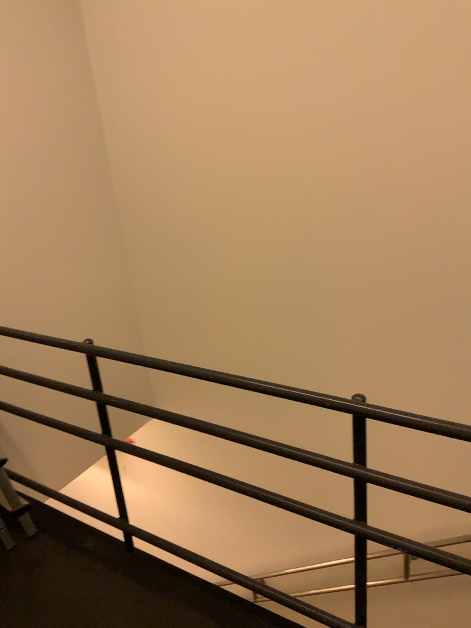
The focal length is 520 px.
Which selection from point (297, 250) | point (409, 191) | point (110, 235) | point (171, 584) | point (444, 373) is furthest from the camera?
point (110, 235)

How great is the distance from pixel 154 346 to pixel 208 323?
0.46 metres

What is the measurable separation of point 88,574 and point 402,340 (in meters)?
1.64

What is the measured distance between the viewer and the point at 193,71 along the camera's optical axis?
2.54 meters

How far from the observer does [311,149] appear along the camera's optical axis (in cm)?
235

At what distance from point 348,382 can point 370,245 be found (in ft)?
2.41

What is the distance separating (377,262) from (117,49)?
1.75m

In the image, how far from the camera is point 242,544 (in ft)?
11.6

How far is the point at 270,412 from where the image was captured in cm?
308

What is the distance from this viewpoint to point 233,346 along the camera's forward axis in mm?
3000

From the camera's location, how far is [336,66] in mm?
2160

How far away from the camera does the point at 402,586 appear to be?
122 inches

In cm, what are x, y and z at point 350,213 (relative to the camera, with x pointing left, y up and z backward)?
(-53, 42, -236)

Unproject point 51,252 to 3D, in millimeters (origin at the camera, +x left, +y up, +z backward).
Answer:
(976, 290, -2781)

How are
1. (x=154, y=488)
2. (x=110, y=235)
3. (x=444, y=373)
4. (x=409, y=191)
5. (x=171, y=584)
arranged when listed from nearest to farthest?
(x=171, y=584) < (x=409, y=191) < (x=444, y=373) < (x=110, y=235) < (x=154, y=488)

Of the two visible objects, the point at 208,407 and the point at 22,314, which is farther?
the point at 208,407

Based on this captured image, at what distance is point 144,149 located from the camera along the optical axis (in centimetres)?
287

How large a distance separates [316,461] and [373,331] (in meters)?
1.28

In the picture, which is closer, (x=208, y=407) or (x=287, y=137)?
(x=287, y=137)

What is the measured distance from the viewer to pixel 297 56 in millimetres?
2240

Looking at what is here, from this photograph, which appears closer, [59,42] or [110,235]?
[59,42]

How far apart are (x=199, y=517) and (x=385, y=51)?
318cm

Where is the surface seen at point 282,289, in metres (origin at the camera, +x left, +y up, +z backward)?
(-0.25, 0.09, -2.70)
